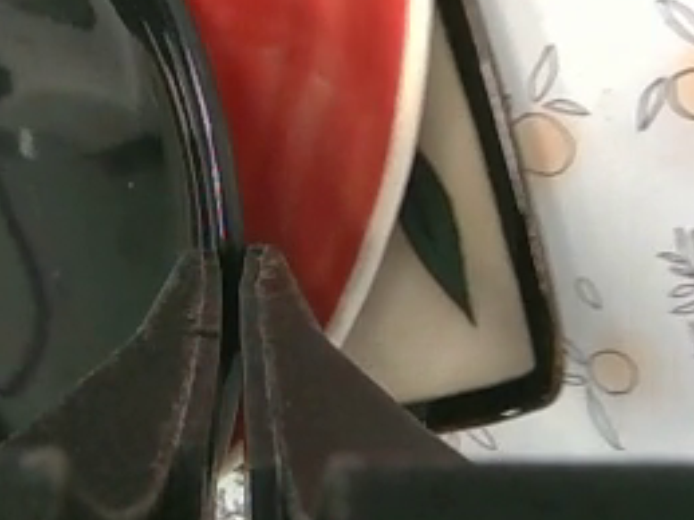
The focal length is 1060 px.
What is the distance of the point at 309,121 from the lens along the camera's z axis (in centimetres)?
19.2

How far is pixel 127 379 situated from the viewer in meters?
0.096

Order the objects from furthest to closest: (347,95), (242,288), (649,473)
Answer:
(347,95), (242,288), (649,473)

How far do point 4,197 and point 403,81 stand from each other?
3.47 inches

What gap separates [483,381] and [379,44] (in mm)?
63

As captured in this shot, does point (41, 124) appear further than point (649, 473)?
Yes

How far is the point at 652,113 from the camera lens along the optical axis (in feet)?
0.619

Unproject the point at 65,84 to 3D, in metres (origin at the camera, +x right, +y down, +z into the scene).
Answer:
(-0.053, -0.033, 0.191)

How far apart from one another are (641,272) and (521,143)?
0.104ft

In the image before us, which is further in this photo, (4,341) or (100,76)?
(4,341)

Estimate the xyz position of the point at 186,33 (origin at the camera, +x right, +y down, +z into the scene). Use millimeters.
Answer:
(-22, -31, 143)

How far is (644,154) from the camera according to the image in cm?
19.0

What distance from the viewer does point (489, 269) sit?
19.0cm

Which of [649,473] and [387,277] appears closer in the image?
[649,473]

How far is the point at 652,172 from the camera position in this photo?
0.190 m

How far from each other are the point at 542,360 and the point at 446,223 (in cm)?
2.9

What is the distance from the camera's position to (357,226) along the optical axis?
7.01 inches

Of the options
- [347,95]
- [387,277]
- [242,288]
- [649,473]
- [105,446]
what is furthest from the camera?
[387,277]

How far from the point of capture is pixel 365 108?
17.9cm

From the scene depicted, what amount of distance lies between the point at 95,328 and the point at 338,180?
0.177ft

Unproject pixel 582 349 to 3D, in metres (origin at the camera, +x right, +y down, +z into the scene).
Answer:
(0.043, 0.016, 0.201)

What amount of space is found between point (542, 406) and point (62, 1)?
11.1 centimetres

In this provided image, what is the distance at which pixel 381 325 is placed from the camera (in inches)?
8.05
